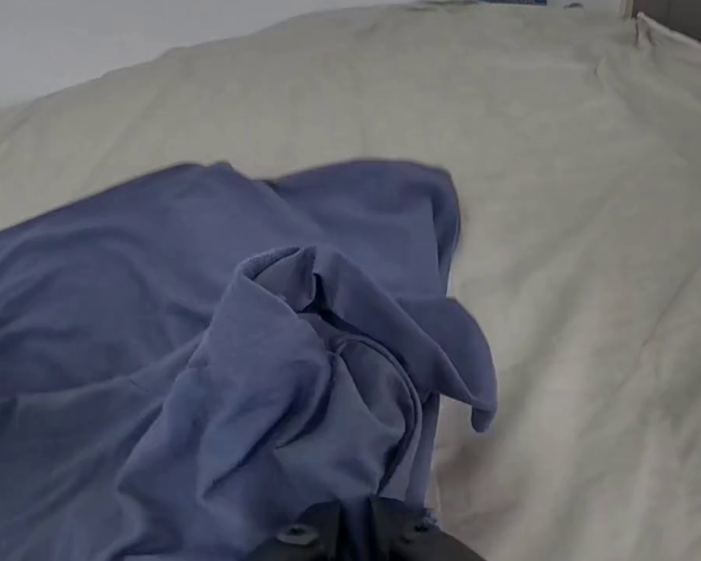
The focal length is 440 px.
In this picture, how far from the camera is the surface at column 527, row 152 (inches)? Round it.
Answer: 14
What distance is there between the surface at column 591, row 256 and the surface at column 527, row 152 (inches)? Round it.
Answer: 5
distance the surface at column 658, row 189 and the surface at column 692, row 265
Answer in inches. Round it.
Answer: 3
how far away is the surface at column 658, row 189 from the camera in this shot
Answer in inches. Round it.
Answer: 12
Need to know if the surface at column 682, row 535 is further from the camera than the surface at column 498, row 78. (yes/no)
Answer: no
